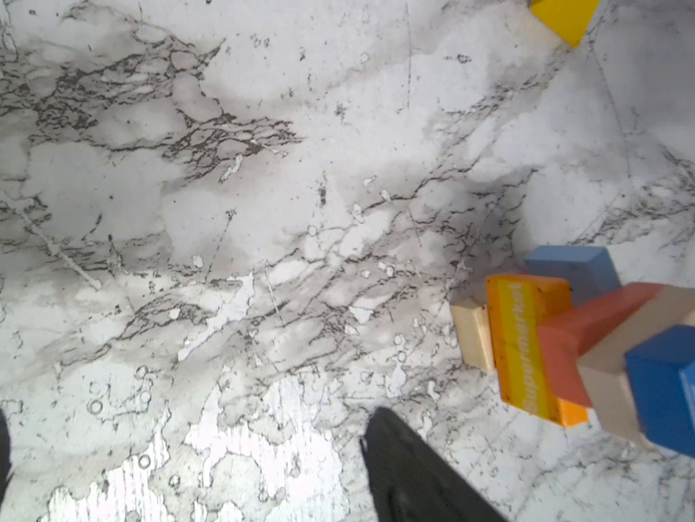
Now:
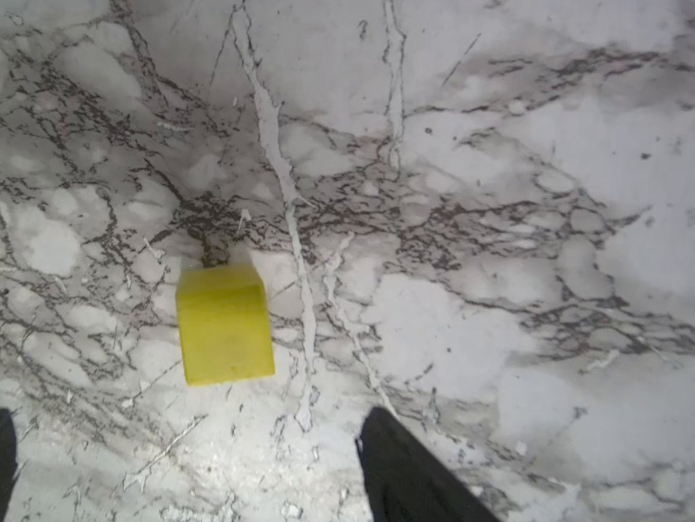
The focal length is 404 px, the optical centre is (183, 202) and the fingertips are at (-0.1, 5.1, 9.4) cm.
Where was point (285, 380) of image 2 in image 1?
out of view
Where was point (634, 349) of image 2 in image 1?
[252, 150]
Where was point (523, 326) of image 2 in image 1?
[165, 158]
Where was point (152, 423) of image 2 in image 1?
out of view
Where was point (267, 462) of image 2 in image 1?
out of view
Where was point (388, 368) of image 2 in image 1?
[63, 232]
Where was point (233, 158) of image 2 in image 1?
out of view
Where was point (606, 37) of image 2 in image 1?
out of view
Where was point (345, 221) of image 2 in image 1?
out of view
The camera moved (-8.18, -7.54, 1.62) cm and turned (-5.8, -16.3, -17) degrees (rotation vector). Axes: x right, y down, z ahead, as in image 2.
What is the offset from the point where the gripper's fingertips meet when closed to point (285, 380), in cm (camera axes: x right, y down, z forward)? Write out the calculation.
In image 1: out of view, so can't triangulate
Depth ~ 16.3 cm
Right of the camera ~ 4.1 cm
Down from the camera ~ 6.7 cm
Offset = (right, down, depth) - fingertips = (4.1, 6.7, 16.3) - (-0.1, 5.1, 9.4) = (4.2, 1.6, 6.9) cm
If I closed now, would that point be between the fingertips? no
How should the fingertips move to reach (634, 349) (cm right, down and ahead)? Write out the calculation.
In image 1: (252, 150)
Lens distortion: small
With the camera's turn undone = (252, 150) rotated by (5.8, 16.3, 17) degrees = (401, 144)
Parallax in x = 401 - 634 = -233 px
Pixels from centre = 401 - 183 = 218 px
Depth = (focal length * move right - pixels from centre * move ahead) / parallax = (404 * (-8.18) - 218 * 1.62) / (-233) = (-3304.72 - 353.16) / (-233) = -3657.88 / (-233) = 15.7 cm
Right of the camera ~ 17.6 cm
Down from the camera ~ 5.3 cm
Offset = (right, down, depth) - fingertips = (17.6, 5.3, 15.7) - (-0.1, 5.1, 9.4) = (17.7, 0.2, 6.3) cm
If I closed now, would that point be between the fingertips? no
